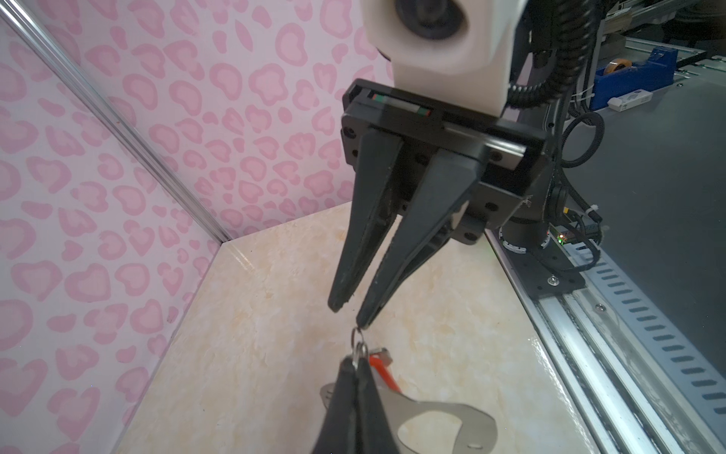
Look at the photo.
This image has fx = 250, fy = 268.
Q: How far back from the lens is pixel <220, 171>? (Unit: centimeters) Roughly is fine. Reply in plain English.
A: The distance between the lens and pixel <220, 171> is 72 cm.
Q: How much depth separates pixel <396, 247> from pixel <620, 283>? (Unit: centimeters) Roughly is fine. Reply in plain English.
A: The depth gap between pixel <396, 247> and the farther pixel <620, 283> is 23 cm.
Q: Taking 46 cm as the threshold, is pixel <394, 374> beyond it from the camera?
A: no
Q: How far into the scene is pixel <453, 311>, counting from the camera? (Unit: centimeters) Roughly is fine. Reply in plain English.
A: Relative to the camera, pixel <453, 311> sits at a depth of 39 cm.
